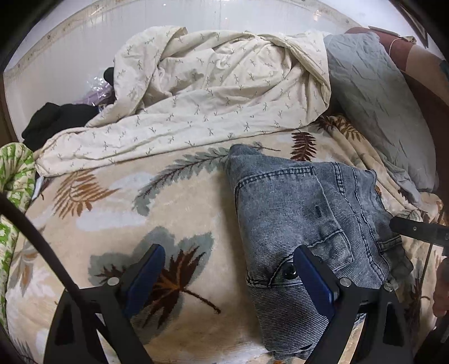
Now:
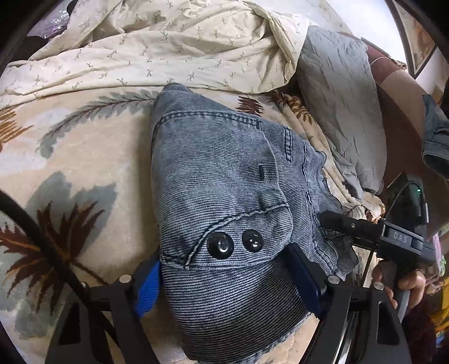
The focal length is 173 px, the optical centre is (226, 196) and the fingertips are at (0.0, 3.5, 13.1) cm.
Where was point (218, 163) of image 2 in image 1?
[286, 213]
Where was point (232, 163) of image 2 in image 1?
[296, 210]
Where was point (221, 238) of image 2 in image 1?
[291, 266]
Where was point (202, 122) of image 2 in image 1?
[269, 183]
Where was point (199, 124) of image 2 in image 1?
[268, 186]
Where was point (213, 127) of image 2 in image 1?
[278, 186]
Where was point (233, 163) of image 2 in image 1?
[297, 209]
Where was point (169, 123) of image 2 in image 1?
[246, 187]
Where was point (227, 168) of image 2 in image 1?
[293, 215]
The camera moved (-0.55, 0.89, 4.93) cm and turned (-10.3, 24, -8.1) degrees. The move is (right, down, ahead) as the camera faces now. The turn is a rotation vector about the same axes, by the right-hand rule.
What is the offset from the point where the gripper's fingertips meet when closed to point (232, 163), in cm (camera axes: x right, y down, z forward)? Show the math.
In image 1: (296, 210)
Lens distortion: too large to triangulate
Depth by eye: about 11.7 cm
Right of the camera = (x - centre x) * depth / focal length = (232 - 226) * 11.7 / 173 = 0.4 cm
Down from the camera = (y - centre y) * depth / focal length = (163 - 196) * 11.7 / 173 = -2.2 cm
From the fingertips = (right, down, depth) - fingertips = (0.4, -2.2, 11.7) - (0.0, 3.5, 13.1) = (0.4, -5.7, -1.4) cm
Between the fingers? no
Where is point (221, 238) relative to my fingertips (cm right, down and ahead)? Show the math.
In image 1: (291, 266)
Lens distortion: too large to triangulate
Depth by eye: about 8.6 cm
Right of the camera = (x - centre x) * depth / focal length = (221 - 226) * 8.6 / 173 = -0.2 cm
Down from the camera = (y - centre y) * depth / focal length = (238 - 196) * 8.6 / 173 = 2.1 cm
From the fingertips = (right, down, depth) - fingertips = (-0.2, 2.1, 8.6) - (0.0, 3.5, 13.1) = (-0.2, -1.4, -4.5) cm
Between the fingers? no
